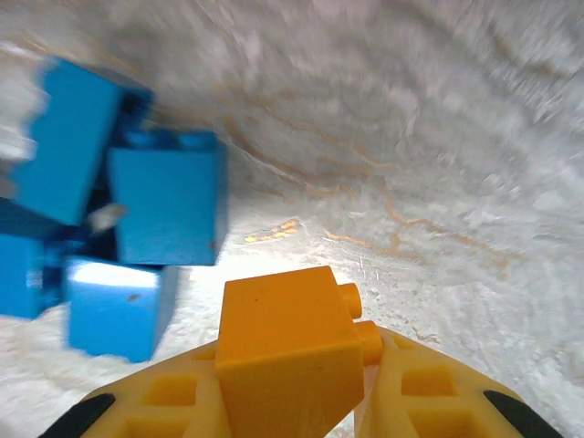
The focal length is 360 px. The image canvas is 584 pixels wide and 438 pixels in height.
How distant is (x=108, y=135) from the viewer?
0.356ft

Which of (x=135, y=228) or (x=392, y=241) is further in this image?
(x=392, y=241)

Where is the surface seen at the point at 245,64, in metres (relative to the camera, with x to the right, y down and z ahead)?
(-0.018, -0.057, 0.131)

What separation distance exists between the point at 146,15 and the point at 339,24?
69mm

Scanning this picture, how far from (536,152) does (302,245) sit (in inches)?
4.09

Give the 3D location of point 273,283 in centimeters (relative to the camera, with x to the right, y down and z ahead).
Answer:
(-0.5, 1.7, 9.5)

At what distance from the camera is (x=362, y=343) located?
8.0cm

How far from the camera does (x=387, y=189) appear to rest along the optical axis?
14.7 cm

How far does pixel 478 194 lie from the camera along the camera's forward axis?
5.89 inches

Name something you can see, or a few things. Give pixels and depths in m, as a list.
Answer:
- yellow-orange lego [287, 351]: 0.072 m
- blue legos [164, 205]: 0.113 m

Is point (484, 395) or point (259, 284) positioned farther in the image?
point (259, 284)

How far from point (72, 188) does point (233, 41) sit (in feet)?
0.245

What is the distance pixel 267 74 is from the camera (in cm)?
13.3

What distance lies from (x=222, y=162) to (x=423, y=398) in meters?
0.095

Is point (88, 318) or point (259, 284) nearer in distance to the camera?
point (259, 284)

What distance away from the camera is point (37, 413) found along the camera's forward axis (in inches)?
6.87

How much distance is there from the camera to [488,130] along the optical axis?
142 millimetres

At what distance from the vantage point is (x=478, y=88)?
137 mm
